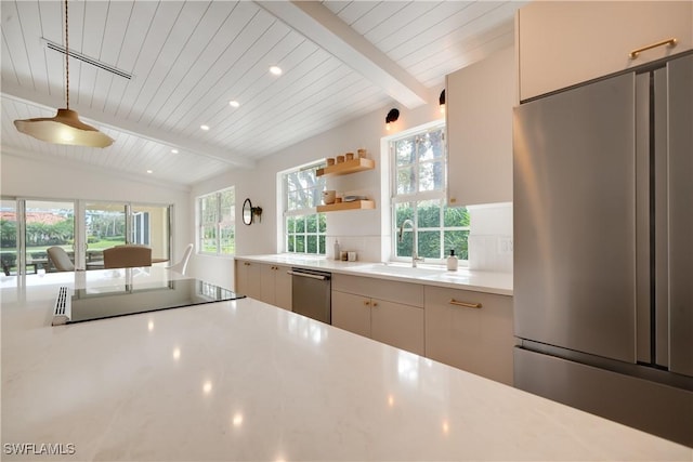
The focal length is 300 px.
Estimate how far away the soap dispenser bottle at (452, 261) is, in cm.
235.0
